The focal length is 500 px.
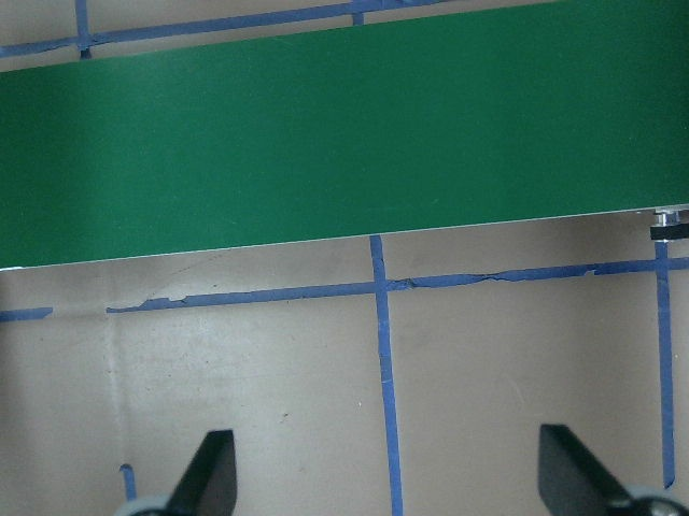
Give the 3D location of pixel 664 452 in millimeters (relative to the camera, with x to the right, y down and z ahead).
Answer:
(277, 169, 434)

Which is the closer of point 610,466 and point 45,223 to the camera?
point 45,223

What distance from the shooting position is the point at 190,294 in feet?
1.478

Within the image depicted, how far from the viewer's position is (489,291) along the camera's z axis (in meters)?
0.433

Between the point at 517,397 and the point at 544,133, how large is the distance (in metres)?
0.227

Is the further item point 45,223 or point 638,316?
point 638,316

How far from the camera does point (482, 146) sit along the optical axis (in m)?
0.358

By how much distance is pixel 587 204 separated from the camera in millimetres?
353

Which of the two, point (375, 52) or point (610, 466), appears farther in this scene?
point (610, 466)

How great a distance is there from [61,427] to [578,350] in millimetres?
475

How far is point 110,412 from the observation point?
0.463 metres

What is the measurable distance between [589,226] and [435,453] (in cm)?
23.9

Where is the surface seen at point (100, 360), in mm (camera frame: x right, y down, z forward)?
(-227, 95, 460)

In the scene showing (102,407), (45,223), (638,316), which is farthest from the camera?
(102,407)

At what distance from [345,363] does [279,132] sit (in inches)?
8.20

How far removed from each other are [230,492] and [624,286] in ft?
1.295

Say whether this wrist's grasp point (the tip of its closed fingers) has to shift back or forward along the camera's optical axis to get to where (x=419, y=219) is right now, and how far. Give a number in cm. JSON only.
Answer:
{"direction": "forward", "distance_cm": 20.2}

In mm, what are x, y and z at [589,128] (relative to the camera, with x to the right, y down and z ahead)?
(171, -92, 353)

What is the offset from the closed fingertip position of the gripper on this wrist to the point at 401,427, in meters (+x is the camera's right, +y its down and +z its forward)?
(0.037, 0.094, 0.287)

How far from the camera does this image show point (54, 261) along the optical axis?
1.248 ft

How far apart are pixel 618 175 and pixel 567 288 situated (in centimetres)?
11.4

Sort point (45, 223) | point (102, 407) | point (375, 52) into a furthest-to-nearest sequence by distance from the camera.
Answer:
point (102, 407), point (45, 223), point (375, 52)

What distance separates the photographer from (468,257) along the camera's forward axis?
1.419ft

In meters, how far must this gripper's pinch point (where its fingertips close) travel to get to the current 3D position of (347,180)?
0.235

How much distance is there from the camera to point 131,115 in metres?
0.373

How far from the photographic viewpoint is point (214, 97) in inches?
14.50

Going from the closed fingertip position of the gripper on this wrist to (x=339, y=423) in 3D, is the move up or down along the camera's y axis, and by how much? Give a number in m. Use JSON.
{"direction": "down", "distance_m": 0.091}
